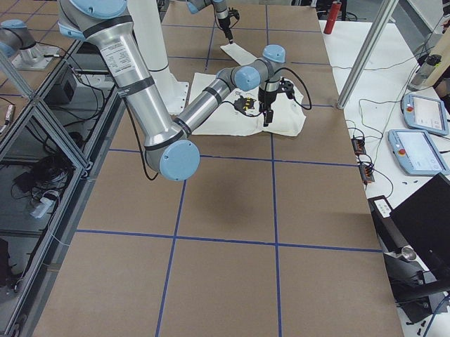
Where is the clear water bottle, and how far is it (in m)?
(425, 70), 1.628 m
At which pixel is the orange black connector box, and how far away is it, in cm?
(359, 147), 137.7 cm
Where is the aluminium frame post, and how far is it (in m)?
(386, 11), 1.019 m
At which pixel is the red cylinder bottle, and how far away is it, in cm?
(335, 10), 194.4 cm
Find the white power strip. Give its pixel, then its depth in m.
(40, 211), 1.843 m
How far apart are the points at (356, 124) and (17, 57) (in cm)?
221.3
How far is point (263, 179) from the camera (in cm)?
117.6
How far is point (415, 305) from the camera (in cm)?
96.4
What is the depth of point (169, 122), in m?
0.69
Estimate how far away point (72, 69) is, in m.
1.85
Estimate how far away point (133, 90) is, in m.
0.63
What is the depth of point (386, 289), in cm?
91.2
